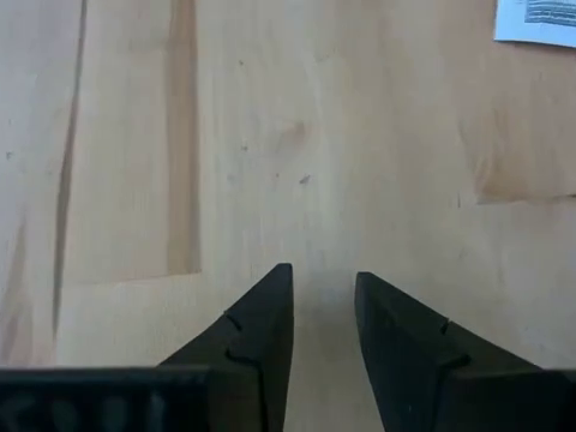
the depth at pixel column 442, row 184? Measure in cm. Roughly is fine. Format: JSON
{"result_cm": 12}
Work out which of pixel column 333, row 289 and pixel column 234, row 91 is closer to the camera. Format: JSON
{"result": "pixel column 333, row 289"}
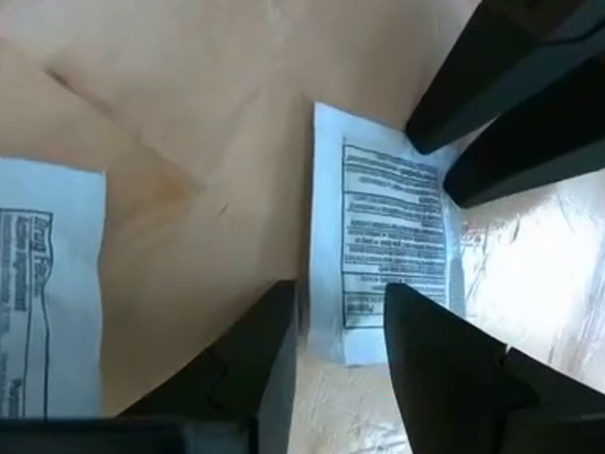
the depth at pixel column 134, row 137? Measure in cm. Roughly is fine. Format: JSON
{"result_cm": 8}
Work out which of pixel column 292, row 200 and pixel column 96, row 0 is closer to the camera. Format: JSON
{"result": "pixel column 96, row 0"}
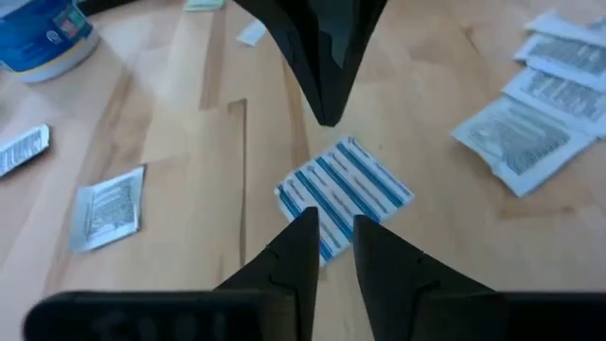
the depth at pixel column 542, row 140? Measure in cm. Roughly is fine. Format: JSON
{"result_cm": 16}
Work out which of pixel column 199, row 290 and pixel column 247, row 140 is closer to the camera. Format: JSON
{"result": "pixel column 199, row 290"}
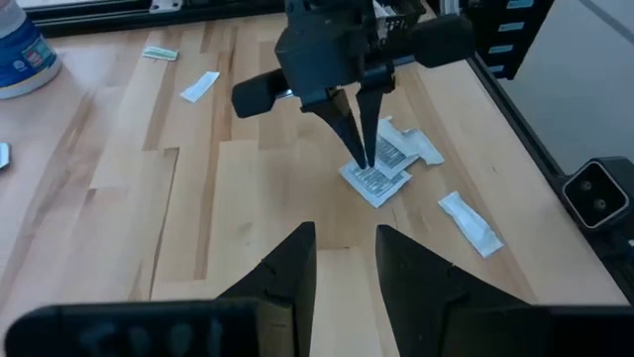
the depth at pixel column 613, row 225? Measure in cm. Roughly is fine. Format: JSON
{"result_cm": 24}
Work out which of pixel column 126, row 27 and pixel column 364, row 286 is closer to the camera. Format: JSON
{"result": "pixel column 364, row 286"}
